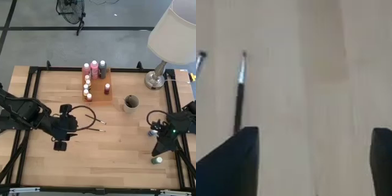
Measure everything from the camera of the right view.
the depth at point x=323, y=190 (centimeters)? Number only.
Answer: 38.7
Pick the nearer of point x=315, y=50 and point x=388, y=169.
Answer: point x=388, y=169
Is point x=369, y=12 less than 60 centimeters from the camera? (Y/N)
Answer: Y
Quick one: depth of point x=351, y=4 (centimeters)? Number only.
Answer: 42.9
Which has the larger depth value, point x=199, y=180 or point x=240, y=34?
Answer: point x=240, y=34
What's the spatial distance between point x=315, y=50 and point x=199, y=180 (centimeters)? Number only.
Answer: 35.5
